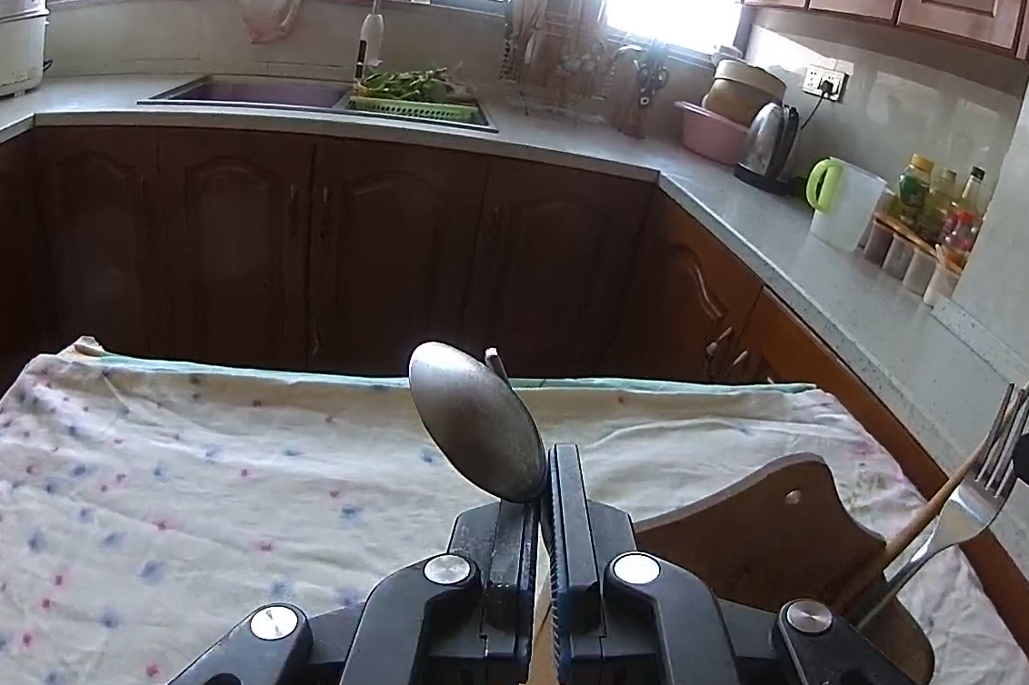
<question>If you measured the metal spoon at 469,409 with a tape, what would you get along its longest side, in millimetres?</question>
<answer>34 mm.</answer>
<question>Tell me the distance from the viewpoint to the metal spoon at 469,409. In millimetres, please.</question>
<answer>95 mm.</answer>
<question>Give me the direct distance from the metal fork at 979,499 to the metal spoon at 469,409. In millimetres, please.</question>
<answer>204 mm.</answer>
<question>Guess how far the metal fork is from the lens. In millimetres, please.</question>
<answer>160 mm.</answer>
